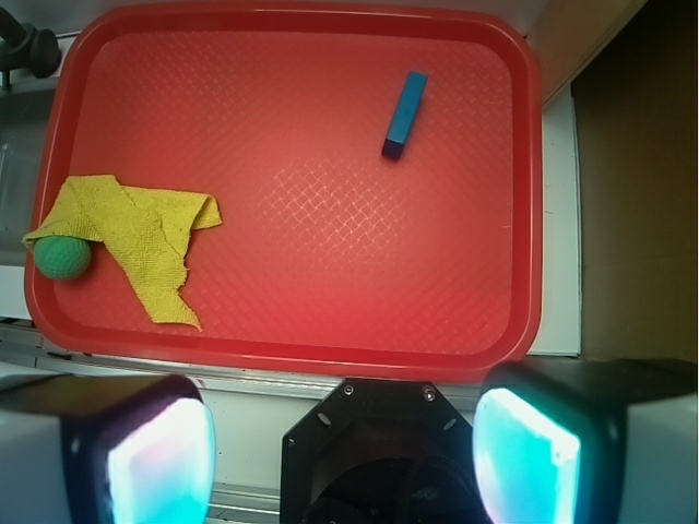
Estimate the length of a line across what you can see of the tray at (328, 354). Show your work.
Physical size ≈ 41.7 cm
Edges: (40, 171), (541, 201)
Size in pixels = √((541 - 40)² + (201 - 171)²) = 502 px
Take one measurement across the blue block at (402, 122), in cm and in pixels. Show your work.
Physical size ≈ 7.3 cm
Edges: (389, 159), (420, 73)
Size in pixels = √((420 - 389)² + (159 - 73)²) = 91 px
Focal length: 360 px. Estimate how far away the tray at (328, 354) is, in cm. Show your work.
Depth = focal length · physical size / size in pixels = 360 · 41.7 / 502 = 29.9 cm
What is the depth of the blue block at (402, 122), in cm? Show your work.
Depth = focal length · physical size / size in pixels = 360 · 7.3 / 91 = 28.9 cm
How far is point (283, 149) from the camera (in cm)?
30.3
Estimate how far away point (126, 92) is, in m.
0.311
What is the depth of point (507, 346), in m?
0.272
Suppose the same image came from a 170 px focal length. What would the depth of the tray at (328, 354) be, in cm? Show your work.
Depth = focal length · physical size / size in pixels = 170 · 41.7 / 502 = 14.1 cm
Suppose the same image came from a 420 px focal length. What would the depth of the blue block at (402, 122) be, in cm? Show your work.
Depth = focal length · physical size / size in pixels = 420 · 7.3 / 91 = 33.7 cm
